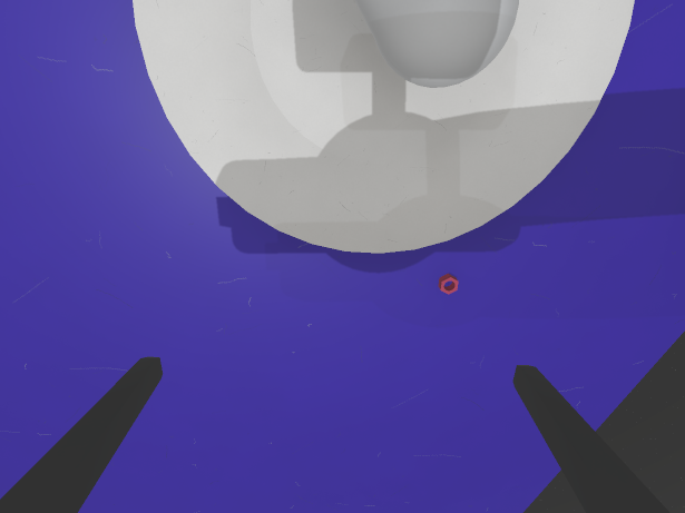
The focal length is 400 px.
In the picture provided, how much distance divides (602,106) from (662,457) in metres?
1.596

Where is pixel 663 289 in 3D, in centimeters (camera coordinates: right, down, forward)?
(19.4, 2.0, 24.1)

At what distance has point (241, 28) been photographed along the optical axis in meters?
0.166

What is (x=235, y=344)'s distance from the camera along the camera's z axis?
0.238m

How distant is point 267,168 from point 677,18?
0.650ft

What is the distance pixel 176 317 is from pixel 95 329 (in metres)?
0.048

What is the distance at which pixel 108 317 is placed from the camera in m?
0.225

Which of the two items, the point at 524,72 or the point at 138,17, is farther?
the point at 524,72

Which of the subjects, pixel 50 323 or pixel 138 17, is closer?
pixel 138 17

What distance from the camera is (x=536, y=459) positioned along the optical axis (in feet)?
0.974

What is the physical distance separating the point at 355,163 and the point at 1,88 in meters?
0.162

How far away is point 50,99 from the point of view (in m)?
0.177

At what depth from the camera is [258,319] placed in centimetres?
23.2

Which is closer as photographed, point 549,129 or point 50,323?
point 549,129

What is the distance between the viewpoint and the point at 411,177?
0.641ft

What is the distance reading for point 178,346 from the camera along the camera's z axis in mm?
236

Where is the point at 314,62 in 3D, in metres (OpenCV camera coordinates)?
(-0.012, -0.086, 0.175)
